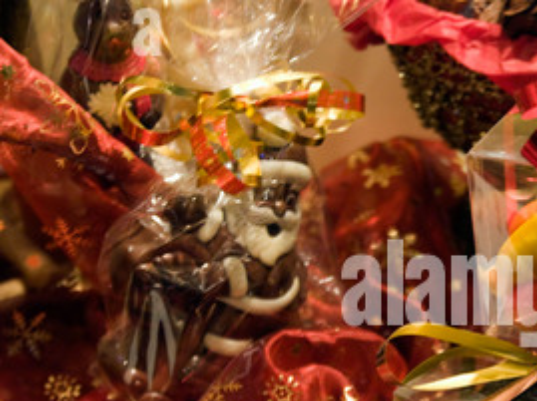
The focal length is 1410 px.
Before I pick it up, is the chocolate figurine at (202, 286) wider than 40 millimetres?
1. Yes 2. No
1.
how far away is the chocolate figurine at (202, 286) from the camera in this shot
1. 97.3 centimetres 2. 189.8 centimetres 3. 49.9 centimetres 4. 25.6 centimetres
3.
